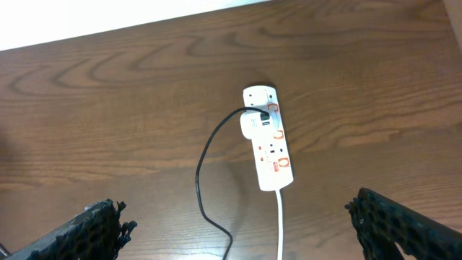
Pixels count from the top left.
1. In gripper-forward terms, how far away is the white adapter at (262, 127) from the tips? Use a full sentence.
For the fingertips to be even with the white adapter at (262, 127), the arm must advance 31.9 cm.
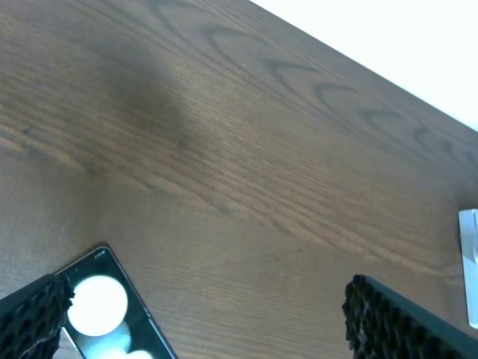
2. In gripper-forward terms, how far away is the phone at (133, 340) from the tips? Use a full sentence.
For the fingertips to be even with the phone, the arm must advance 14.8 cm.
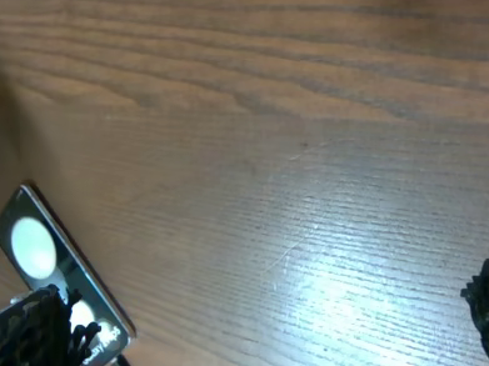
3. In gripper-forward terms, how far away is the phone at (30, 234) from the tips? Use a full sentence.
For the fingertips to be even with the phone, the arm must advance 21.7 cm.
